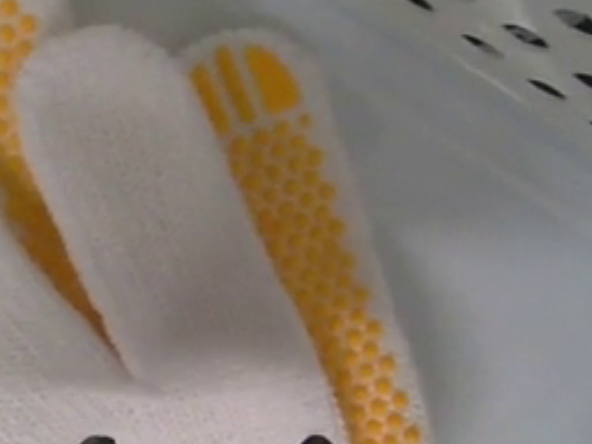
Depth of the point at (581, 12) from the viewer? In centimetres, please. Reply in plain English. The z-distance from the camera to the point at (581, 12) is 13.4 cm.
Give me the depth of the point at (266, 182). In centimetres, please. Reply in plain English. In camera coordinates, the point at (266, 182) has a depth of 16.9 cm.
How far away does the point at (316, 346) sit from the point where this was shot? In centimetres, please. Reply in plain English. The range from the camera to the point at (316, 346) is 17.2 cm.
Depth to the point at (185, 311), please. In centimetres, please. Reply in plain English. The depth of the point at (185, 311) is 16.4 cm.
